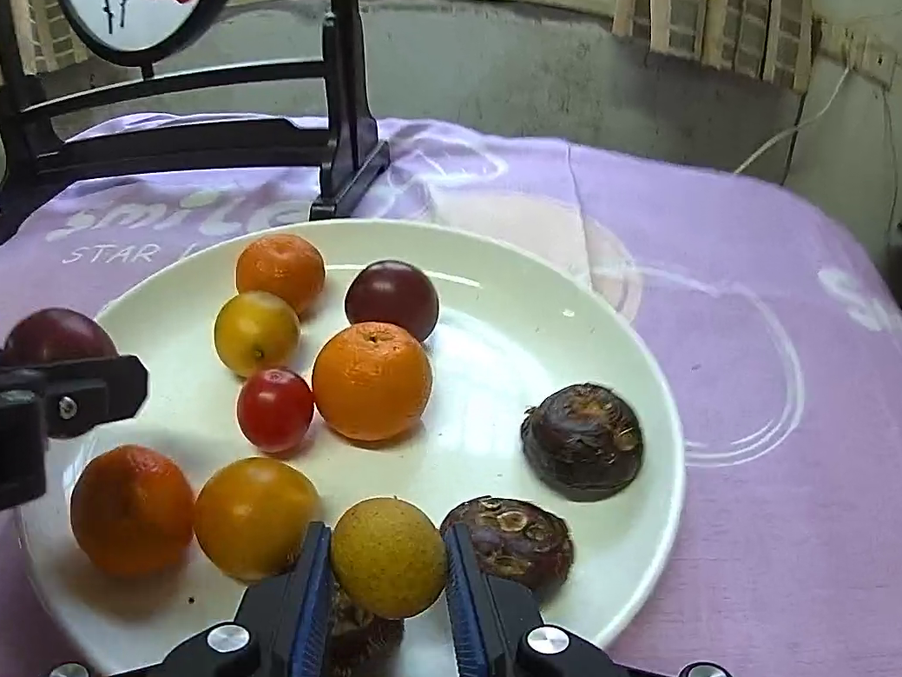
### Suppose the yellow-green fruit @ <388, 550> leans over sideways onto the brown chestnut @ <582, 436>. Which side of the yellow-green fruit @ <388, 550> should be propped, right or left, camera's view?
Right

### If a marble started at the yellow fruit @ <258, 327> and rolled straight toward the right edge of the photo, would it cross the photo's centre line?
Yes

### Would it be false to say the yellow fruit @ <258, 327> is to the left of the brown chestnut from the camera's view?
No

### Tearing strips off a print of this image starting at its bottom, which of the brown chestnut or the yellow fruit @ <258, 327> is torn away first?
The brown chestnut

